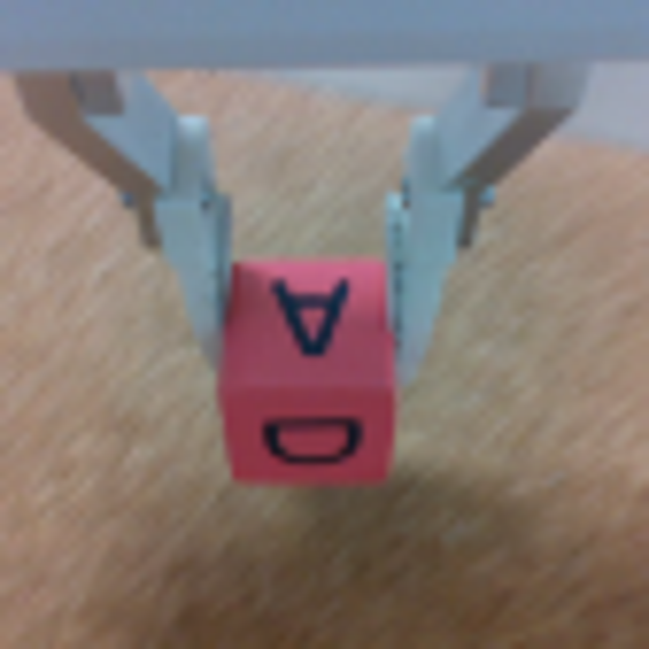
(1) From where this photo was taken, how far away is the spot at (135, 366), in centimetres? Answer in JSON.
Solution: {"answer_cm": 24.7}
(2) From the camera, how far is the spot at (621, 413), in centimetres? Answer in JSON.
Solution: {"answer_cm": 23.9}
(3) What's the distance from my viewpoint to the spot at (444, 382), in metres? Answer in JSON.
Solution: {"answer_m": 0.247}
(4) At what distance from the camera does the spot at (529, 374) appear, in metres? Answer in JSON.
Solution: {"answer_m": 0.252}
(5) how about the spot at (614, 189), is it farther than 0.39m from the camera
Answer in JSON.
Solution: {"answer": false}
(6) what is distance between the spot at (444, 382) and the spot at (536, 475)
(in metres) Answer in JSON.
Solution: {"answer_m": 0.039}
